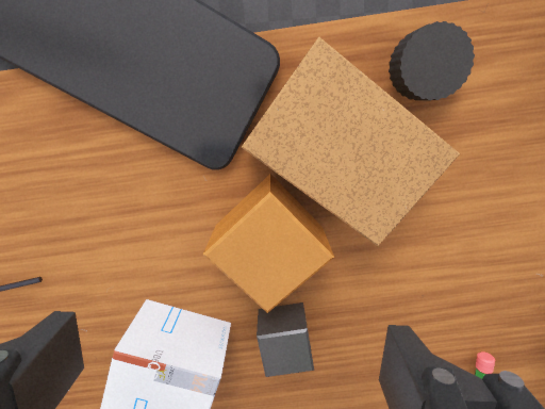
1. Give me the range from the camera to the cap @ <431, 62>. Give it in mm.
167 mm.
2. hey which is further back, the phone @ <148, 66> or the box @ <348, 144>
The phone.
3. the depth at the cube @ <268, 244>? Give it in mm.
164 mm.
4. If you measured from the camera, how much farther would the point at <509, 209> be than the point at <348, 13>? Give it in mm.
30 mm.
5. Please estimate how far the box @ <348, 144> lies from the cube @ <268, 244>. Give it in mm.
59 mm.
